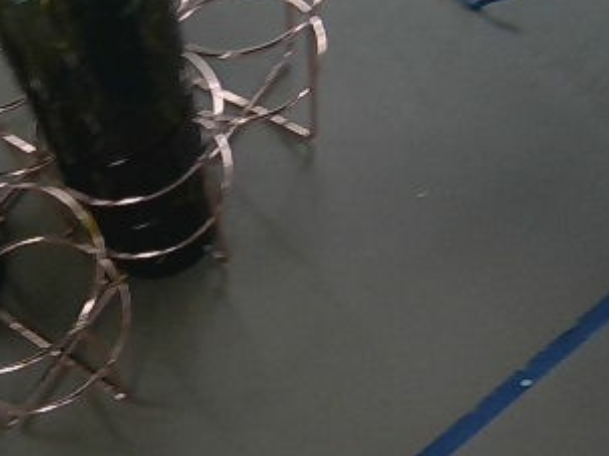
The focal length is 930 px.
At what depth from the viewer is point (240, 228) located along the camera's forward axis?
1.672 feet

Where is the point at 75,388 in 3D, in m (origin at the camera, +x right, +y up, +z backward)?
(-0.116, -0.082, -0.472)

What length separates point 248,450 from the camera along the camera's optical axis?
460 mm

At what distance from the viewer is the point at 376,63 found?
55.5cm

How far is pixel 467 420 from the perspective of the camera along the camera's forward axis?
46.6 centimetres

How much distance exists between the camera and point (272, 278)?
498mm

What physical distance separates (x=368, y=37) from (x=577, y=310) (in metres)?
0.195

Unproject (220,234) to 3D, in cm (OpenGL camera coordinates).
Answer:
(-4.5, -0.3, -50.5)

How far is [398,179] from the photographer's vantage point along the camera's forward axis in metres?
0.521

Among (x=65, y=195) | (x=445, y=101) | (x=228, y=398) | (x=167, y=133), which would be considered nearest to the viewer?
(x=167, y=133)

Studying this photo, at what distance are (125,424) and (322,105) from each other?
21.1 centimetres

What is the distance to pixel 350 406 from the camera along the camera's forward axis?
1.539 feet

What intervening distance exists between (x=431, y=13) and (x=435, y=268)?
0.166 m

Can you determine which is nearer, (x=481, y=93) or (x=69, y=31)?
(x=69, y=31)

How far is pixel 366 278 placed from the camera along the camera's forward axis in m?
0.498

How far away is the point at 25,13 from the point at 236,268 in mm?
222

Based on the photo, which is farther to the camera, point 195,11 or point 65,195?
point 195,11

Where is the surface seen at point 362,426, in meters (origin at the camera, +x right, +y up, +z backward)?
(0.027, -0.095, -0.465)

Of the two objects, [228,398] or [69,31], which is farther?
[228,398]

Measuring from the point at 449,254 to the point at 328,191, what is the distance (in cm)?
7.1

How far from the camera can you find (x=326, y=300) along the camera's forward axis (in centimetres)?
49.2

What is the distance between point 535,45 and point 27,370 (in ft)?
1.113

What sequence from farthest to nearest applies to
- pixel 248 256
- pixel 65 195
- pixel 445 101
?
pixel 445 101 → pixel 248 256 → pixel 65 195
